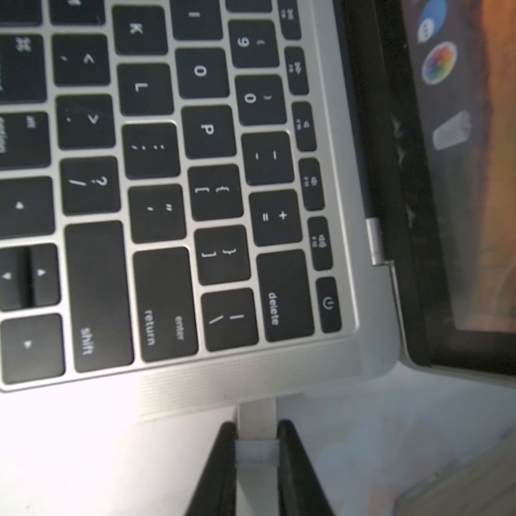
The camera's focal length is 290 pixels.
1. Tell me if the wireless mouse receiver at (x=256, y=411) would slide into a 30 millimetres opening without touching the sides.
Yes
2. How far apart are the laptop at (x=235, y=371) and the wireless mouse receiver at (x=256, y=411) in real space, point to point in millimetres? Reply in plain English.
It's about 15 millimetres.
